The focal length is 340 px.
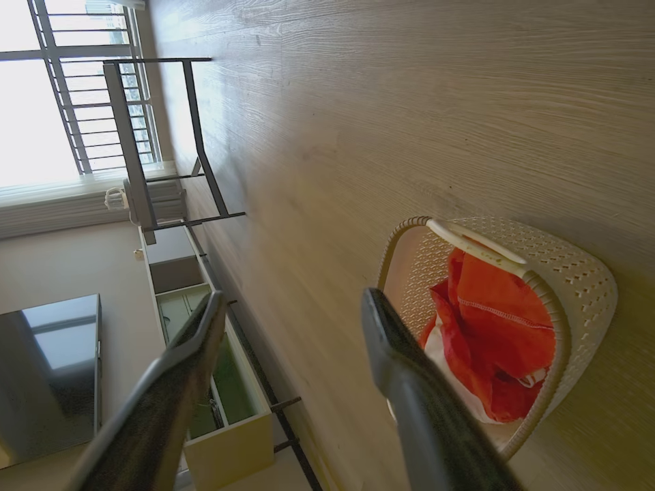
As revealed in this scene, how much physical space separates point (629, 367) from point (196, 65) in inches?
82.62

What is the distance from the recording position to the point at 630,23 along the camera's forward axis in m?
0.31

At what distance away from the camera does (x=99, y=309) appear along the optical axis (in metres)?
2.06

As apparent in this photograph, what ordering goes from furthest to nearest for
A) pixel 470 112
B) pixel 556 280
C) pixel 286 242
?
pixel 286 242 > pixel 470 112 > pixel 556 280

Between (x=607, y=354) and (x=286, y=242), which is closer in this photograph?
(x=607, y=354)

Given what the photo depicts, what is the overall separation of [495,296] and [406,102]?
34.1cm

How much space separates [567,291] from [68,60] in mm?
3725

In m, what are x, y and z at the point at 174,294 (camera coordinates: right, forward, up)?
(-0.858, 1.811, -0.278)

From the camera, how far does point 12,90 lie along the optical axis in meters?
2.49

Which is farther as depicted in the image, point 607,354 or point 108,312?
point 108,312

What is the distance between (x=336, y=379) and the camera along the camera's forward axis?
1046 mm

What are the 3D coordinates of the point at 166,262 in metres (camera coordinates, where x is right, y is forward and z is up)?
(-1.035, 2.075, -0.107)

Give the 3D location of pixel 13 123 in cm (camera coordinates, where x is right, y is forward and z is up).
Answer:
(-274.6, 258.6, 107.3)

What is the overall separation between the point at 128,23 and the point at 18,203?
73.78 inches

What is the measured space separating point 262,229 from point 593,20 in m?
1.17

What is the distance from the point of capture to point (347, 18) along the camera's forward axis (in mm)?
642

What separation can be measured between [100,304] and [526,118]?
8.220 ft

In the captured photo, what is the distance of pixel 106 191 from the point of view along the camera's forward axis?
115.13 inches

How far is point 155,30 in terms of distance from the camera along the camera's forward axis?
267.3 centimetres

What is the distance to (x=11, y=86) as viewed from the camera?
2.48 meters

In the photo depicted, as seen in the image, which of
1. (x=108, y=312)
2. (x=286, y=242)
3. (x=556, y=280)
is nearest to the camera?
(x=556, y=280)

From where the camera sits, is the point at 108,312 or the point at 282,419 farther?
the point at 108,312

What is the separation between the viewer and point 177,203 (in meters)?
3.19
